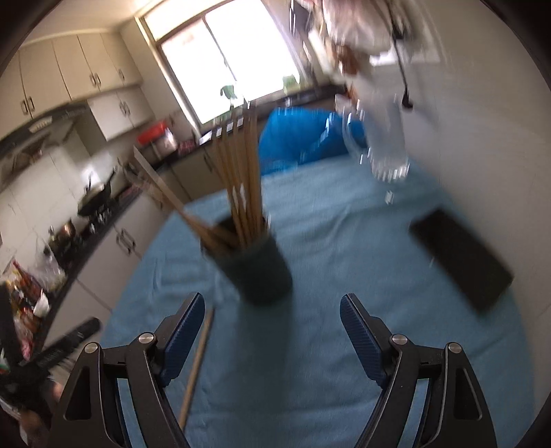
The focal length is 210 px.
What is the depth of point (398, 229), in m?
0.259
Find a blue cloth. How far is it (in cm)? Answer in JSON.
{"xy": [282, 378], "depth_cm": 18.1}
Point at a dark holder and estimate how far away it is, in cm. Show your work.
Location: (259, 273)
Endpoints: (227, 277), (280, 252)
Apparent size = sqrt((280 - 227)^2 + (277 - 252)^2) = 59 px
Real size: about 6.5 cm
Depth = focal length * real size / apparent size = 210 * 6.5 / 59 = 23.1 cm
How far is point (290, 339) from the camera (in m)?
0.213
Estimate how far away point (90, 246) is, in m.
0.807
